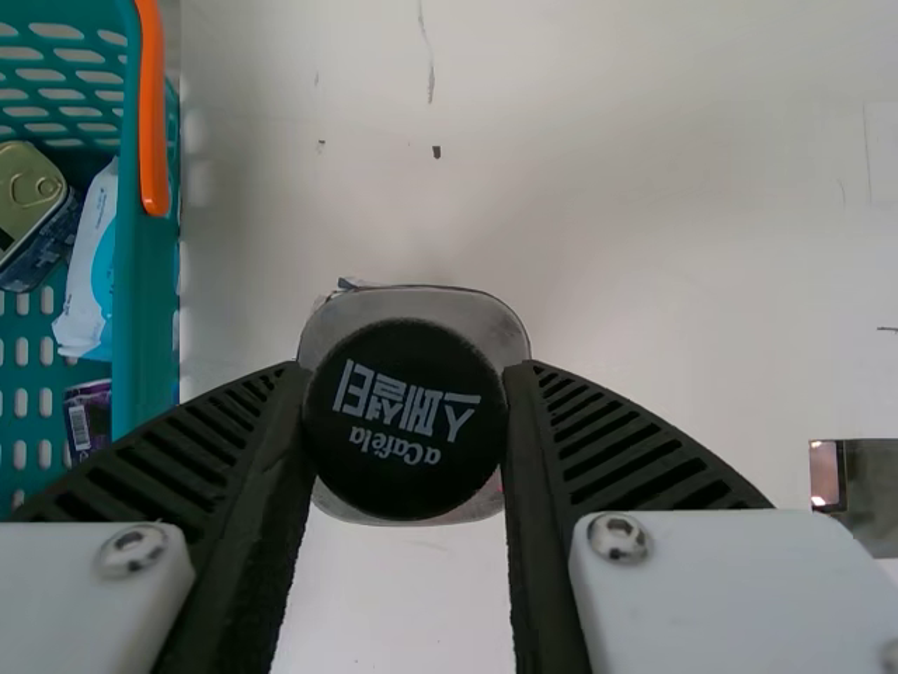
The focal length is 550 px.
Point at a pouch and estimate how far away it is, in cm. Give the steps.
Position in the image: (93, 267)
Edges: (81, 356), (89, 187)
Apparent span = sqrt((89 - 81)**2 + (356 - 187)**2) = 169 px
True span ~ 11.6 cm
Distance = focal length * true span / apparent span = 550 * 11.6 / 169 = 37.8 cm
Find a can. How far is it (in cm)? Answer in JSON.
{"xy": [30, 198], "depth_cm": 35.9}
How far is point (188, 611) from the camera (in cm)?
6.4
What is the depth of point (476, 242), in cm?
27.8
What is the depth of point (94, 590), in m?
0.059
